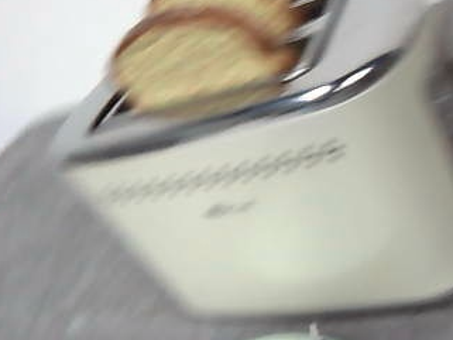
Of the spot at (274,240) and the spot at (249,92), the spot at (249,92) is higher.
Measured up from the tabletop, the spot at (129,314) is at 0 centimeters.
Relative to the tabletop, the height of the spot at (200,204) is 13 centimeters.
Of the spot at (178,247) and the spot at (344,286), the spot at (344,286) is lower.
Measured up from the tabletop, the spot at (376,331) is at 0 centimeters.
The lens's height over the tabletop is 31 centimeters.
